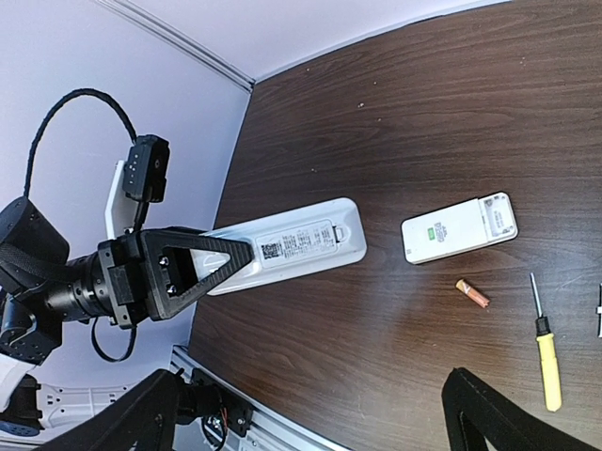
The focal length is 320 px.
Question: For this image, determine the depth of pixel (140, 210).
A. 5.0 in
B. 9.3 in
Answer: B

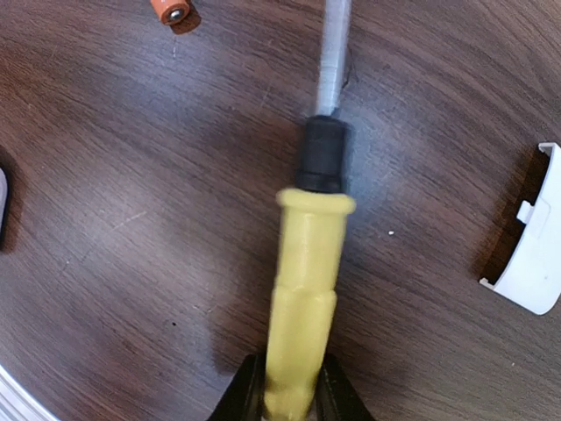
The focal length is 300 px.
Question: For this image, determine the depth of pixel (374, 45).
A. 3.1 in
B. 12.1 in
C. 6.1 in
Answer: A

